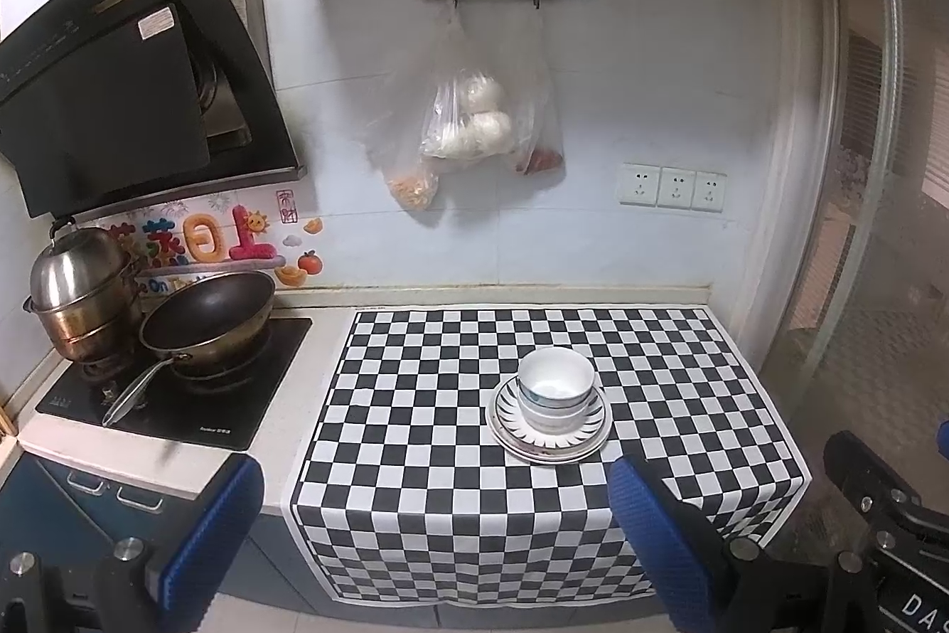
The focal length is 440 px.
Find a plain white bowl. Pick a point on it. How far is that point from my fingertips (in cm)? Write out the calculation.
Where the fingertips would meet: pixel (430, 440), depth: about 13.1 cm
Plain white bowl: pixel (554, 378), depth: about 66.5 cm
Forward = object depth - fingertip depth = 66.5 - 13.1 = 53.4 cm
Right of the fingertips: about 19.5 cm
Down from the fingertips: about 4.7 cm
Distance = sqrt(forward^2 + right^2 + down^2) = sqrt(53.4^2 + 19.5^2 + 4.7^2) = 57.0 cm
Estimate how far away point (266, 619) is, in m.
1.049
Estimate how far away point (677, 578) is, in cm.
7.5
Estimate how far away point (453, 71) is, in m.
0.668
